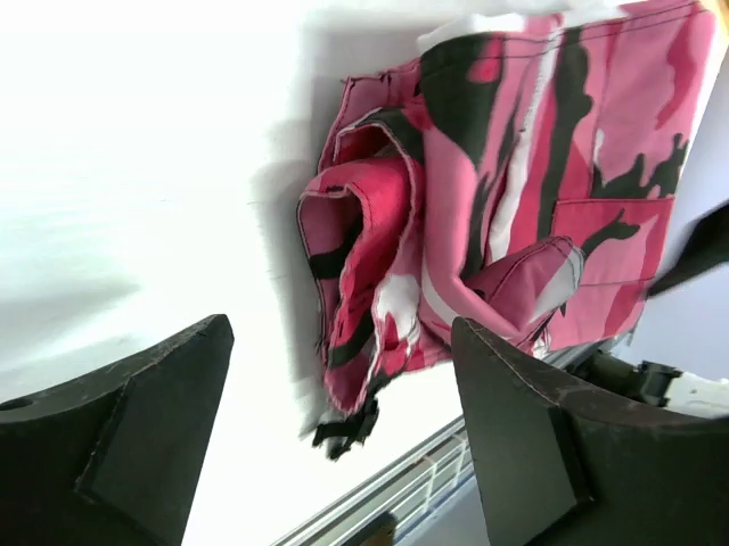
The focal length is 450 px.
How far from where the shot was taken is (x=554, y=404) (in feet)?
0.248

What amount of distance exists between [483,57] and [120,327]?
16.0 centimetres

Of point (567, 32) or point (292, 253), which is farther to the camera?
point (567, 32)

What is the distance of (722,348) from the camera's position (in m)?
0.855

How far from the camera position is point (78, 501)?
0.231 feet

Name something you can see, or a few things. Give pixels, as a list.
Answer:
- trousers [490, 193]

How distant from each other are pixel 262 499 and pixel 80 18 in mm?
238

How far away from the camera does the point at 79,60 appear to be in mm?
126

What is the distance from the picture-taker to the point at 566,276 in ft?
0.714

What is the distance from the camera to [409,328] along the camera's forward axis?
23.6 cm

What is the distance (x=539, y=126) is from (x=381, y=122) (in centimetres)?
14.3

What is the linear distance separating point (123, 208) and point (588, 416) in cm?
14.5

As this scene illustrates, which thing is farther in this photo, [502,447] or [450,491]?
[450,491]

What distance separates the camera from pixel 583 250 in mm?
331

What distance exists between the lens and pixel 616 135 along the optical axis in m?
0.306

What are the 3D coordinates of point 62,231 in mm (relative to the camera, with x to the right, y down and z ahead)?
(-91, -14, 137)

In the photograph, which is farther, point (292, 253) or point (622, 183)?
point (622, 183)

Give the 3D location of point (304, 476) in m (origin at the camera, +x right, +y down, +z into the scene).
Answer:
(-0.031, 0.122, 0.273)
